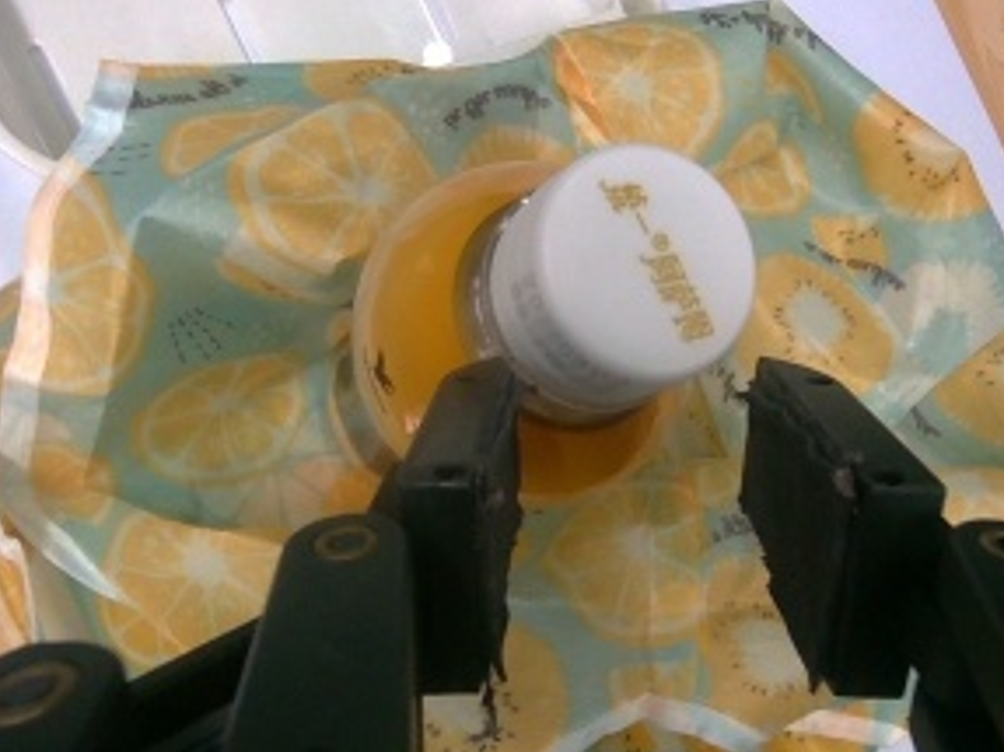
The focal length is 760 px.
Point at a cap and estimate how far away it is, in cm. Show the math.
Location: (624, 274)
Edge pixels: (505, 359), (731, 200)
Size in pixels = √((731 - 505)² + (359 - 200)²) = 276 px
True size ≈ 3.1 cm
Distance = focal length × true size / size in pixels = 760 × 3.1 / 276 = 8.5 cm
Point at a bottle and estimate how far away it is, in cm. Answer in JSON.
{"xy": [414, 299], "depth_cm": 11.6}
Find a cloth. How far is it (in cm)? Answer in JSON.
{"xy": [201, 424], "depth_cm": 21.1}
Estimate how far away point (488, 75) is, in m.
0.188
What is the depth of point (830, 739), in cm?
22.1
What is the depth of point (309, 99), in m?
0.177
